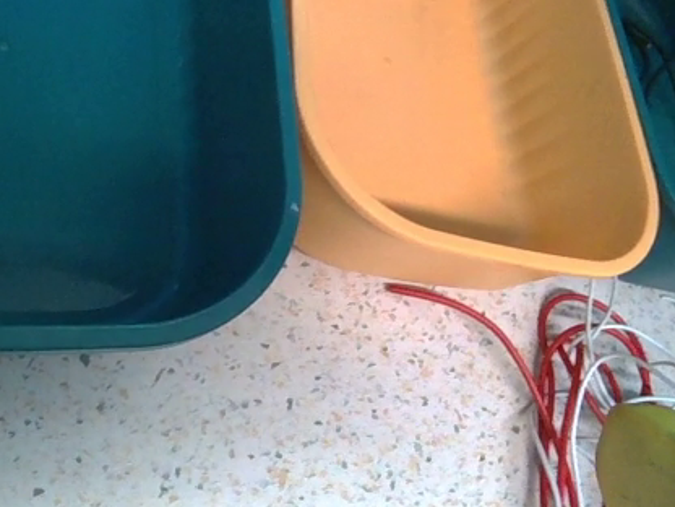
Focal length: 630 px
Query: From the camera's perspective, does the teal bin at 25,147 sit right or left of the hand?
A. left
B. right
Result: A. left
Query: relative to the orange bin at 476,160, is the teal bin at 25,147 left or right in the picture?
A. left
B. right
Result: A. left
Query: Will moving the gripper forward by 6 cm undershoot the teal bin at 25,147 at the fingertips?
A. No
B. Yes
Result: B. Yes
